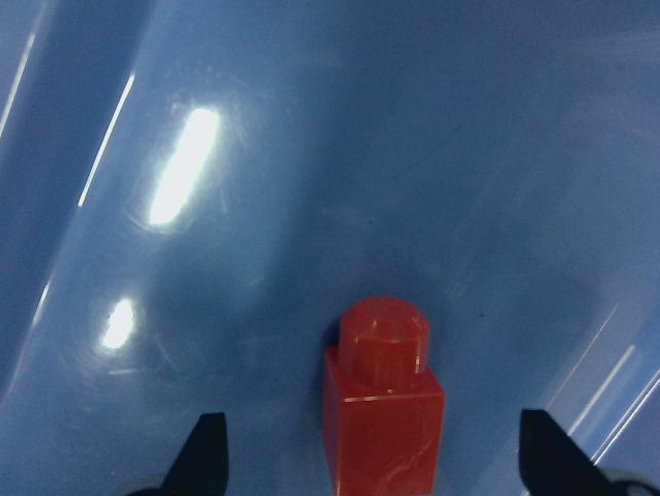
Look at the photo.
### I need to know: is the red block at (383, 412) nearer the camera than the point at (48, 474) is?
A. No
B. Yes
B.

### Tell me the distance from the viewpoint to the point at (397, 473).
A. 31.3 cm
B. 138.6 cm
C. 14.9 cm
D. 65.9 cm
C.

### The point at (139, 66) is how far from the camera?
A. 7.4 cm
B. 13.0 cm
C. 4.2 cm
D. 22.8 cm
B.

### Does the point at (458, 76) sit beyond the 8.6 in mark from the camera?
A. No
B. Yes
A.

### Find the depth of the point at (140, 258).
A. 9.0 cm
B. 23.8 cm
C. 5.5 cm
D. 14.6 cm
D.

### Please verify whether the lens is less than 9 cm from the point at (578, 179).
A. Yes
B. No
B.

